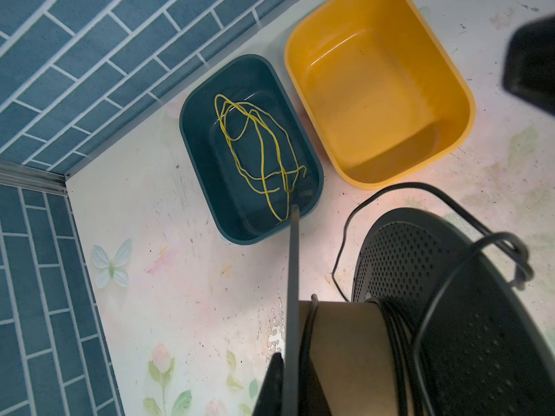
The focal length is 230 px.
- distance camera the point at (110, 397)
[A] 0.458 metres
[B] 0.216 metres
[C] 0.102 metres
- [A]
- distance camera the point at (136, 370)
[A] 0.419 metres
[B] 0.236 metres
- [A]
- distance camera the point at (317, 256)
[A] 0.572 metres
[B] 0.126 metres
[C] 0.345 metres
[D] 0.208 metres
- [C]
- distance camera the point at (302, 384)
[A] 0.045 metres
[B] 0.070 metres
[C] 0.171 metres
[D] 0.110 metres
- [B]
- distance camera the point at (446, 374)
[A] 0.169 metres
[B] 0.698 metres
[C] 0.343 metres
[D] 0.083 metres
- [D]
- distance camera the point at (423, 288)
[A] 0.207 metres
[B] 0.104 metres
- [B]
